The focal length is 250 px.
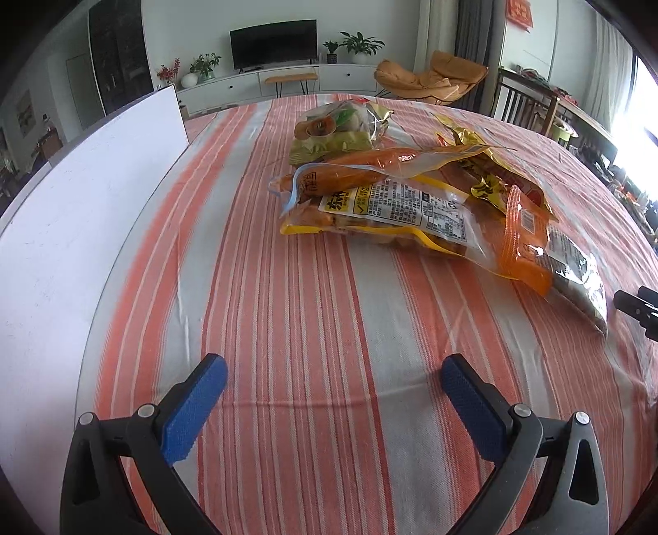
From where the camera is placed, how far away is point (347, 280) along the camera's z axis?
0.14 metres

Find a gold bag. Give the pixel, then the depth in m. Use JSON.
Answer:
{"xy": [485, 164], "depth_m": 0.185}

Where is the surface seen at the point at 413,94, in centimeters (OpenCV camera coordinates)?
(54.3, -126.1, 128.7)

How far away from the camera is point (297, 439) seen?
9.2cm

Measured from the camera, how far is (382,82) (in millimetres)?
1367

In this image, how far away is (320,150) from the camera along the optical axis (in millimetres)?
183

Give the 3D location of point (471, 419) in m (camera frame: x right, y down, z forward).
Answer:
(0.051, 0.050, 0.074)

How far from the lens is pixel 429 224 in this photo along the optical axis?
0.439 ft

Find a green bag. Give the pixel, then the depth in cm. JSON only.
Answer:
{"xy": [332, 131], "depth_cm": 17.5}

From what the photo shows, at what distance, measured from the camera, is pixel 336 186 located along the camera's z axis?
139 millimetres

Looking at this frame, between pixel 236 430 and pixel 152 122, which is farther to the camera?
pixel 152 122

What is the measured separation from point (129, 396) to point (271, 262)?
0.12 m

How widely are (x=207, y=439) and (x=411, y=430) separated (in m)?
0.09

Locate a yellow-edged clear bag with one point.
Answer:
[387, 214]

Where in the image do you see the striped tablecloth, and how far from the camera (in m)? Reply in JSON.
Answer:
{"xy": [288, 308], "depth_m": 0.130}

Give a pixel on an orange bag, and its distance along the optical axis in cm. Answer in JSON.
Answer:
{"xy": [522, 242], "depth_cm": 13.2}

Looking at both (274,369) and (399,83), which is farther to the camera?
(399,83)

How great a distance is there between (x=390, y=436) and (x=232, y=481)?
0.07 metres

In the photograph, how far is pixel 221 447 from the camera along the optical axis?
0.09 meters

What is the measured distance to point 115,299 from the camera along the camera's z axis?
0.13m

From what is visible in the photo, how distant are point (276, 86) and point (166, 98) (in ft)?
8.02

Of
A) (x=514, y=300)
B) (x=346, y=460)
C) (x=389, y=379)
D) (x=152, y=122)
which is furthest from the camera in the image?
(x=152, y=122)
